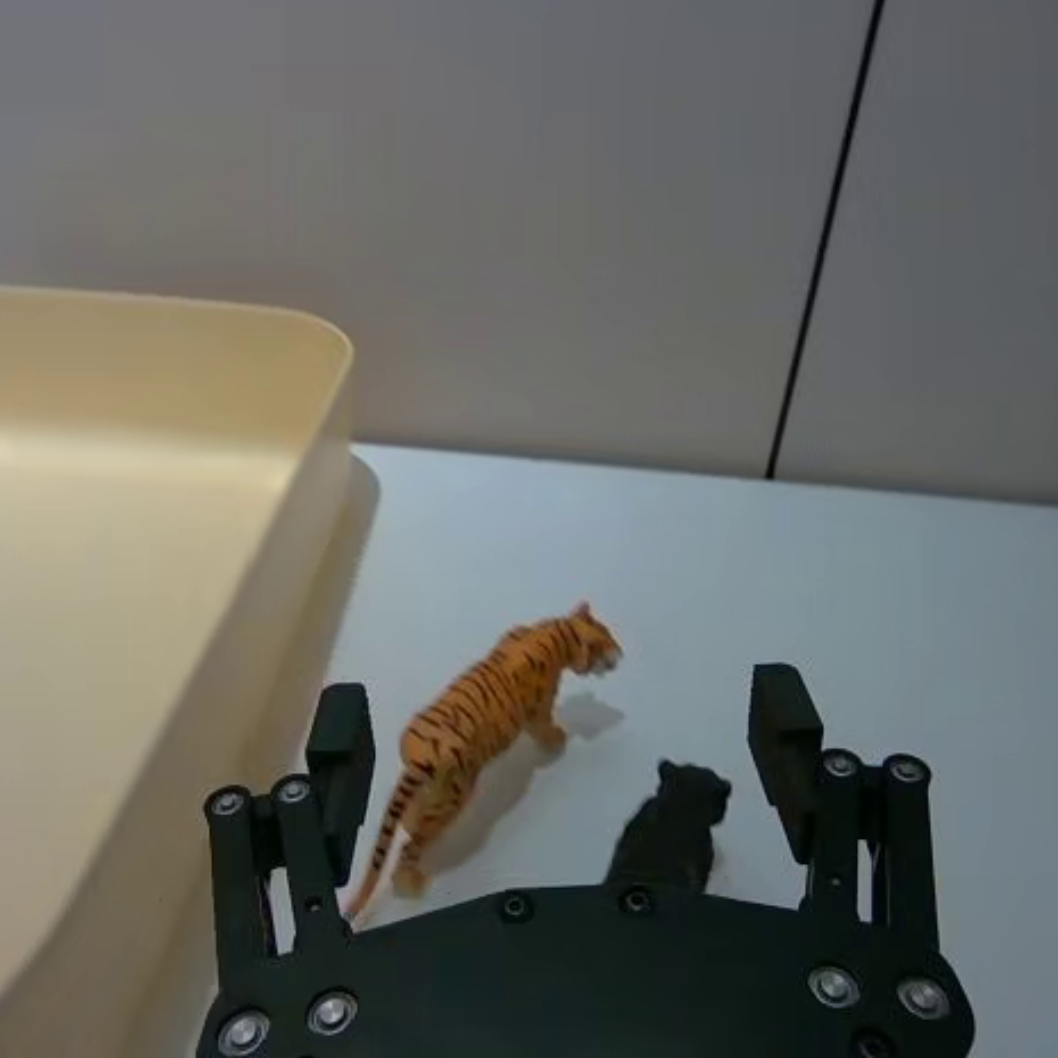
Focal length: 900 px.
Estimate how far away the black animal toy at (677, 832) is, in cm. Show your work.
True span ≈ 2.8 cm
Edges: (629, 820), (713, 841)
Span in pixels = √((713 - 629)² + (841 - 820)²) = 87 px
Depth = focal length · true span / span in pixels = 900 · 2.8 / 87 = 29.0 cm
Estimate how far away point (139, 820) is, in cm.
21.0
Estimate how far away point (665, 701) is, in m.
0.349
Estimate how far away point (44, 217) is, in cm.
43.5
